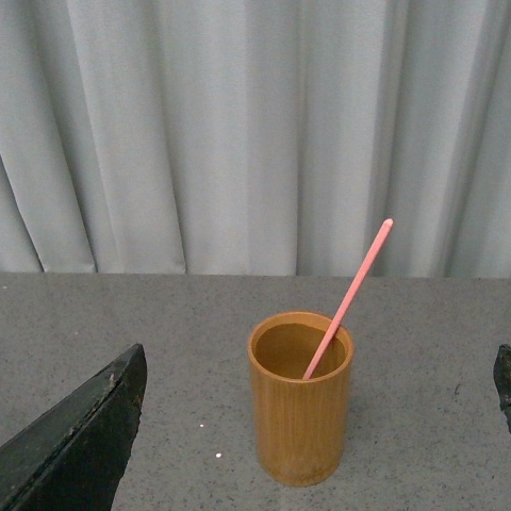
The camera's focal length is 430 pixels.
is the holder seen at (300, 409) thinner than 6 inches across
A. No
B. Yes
B
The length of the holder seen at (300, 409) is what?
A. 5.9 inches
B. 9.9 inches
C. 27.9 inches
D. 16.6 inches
A
